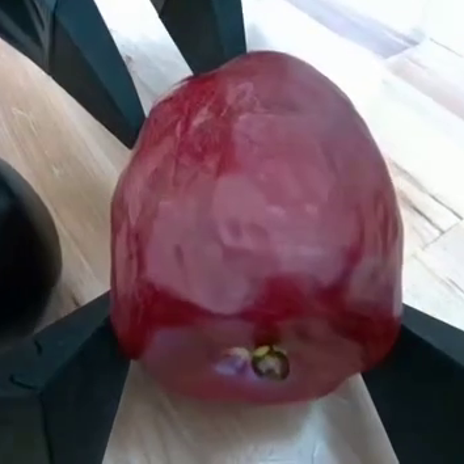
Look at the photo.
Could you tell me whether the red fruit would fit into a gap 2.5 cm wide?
No
